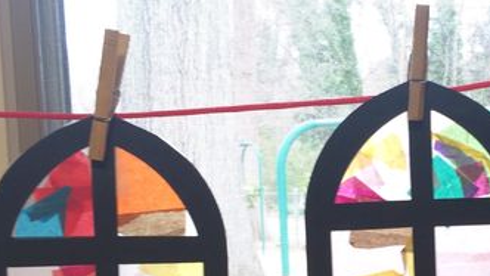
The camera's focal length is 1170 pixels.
[request] I'm wondering whether the wooden clothespin at column 107, row 90 is less wide than 2.4 cm. (yes/no)
[reply] Yes.
[request] Give the true size of the wooden clothespin at column 107, row 90 along its longest axis. Report lengths in centimeters. A rough figure will do.
[reply] Roughly 8 cm.
